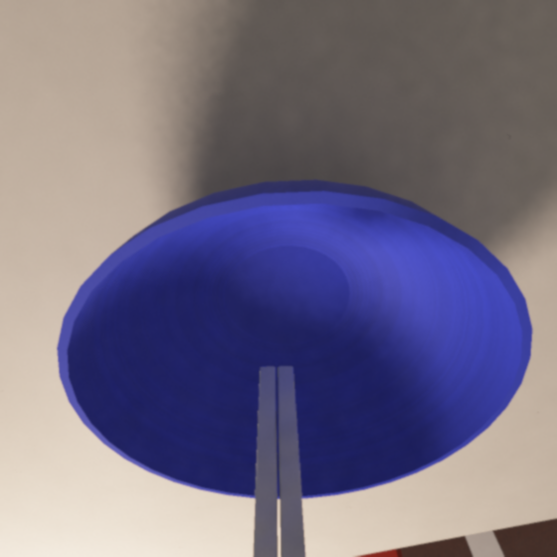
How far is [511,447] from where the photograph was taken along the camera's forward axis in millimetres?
273

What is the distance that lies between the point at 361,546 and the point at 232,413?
36.2cm

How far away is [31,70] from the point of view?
0.379 feet

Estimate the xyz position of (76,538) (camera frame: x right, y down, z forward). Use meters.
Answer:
(-0.229, 0.294, 0.369)

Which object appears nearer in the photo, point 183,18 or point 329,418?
point 183,18

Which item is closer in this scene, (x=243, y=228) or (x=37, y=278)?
(x=243, y=228)

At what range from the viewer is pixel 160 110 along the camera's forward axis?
12.4 cm

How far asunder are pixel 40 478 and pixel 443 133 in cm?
39.4

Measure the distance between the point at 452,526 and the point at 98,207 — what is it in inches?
18.82

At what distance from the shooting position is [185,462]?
161 millimetres

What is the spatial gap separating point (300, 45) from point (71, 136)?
9.4 cm

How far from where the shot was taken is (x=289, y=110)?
4.91 inches

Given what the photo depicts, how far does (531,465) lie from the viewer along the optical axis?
293 mm

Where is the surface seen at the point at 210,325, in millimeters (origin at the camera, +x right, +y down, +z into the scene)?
(-37, 26, 178)

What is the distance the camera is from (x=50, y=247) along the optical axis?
15.6cm

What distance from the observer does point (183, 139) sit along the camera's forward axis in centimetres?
13.0

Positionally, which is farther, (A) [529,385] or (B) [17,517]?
(B) [17,517]

